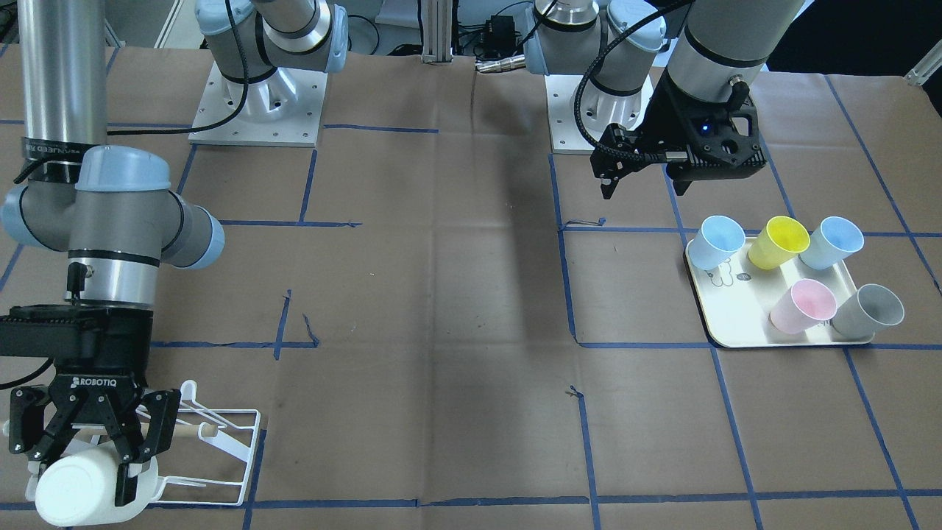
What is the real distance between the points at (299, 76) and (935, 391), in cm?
134.2
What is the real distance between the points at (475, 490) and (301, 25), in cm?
77.7
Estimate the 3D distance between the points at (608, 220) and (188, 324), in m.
0.774
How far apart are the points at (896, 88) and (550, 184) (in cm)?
91.5
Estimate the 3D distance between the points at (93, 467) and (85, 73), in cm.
41.8
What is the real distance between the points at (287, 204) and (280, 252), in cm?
10.7
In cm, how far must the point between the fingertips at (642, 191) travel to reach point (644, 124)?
11.5
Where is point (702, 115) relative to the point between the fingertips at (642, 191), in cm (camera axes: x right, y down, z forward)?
0.3, -4.5, -15.8
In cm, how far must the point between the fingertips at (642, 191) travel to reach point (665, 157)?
17.9
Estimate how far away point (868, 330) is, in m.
0.854
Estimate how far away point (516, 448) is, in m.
0.778
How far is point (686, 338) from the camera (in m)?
0.881
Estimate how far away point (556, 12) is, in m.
0.891
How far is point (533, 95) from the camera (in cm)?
115.0
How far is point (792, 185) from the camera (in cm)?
106.7
